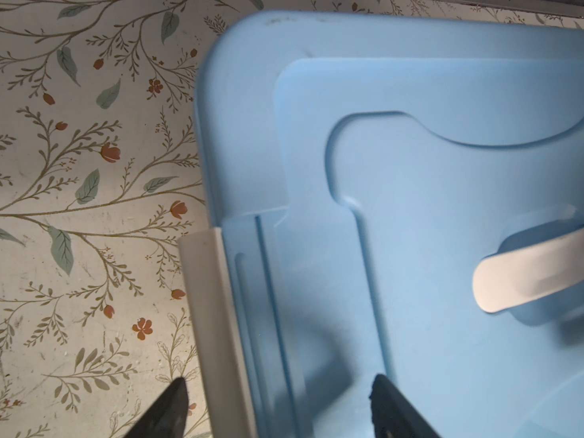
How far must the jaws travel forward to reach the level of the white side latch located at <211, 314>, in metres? 0.008 m
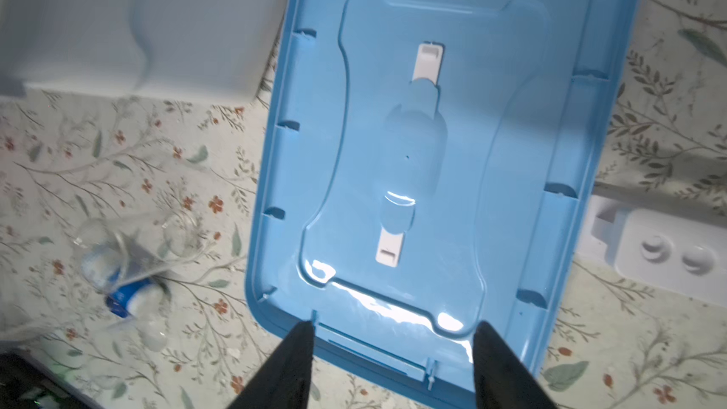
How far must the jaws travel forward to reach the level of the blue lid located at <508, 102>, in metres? 0.142 m
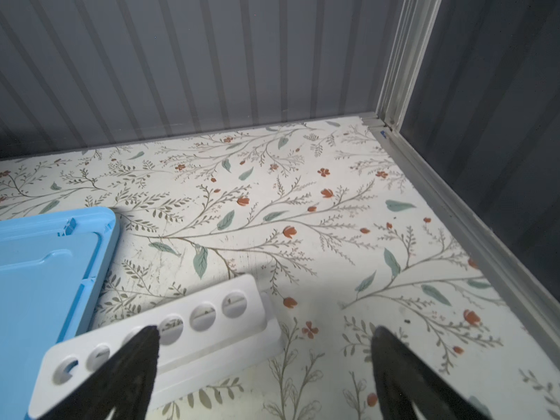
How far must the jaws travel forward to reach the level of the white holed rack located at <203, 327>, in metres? 0.043 m
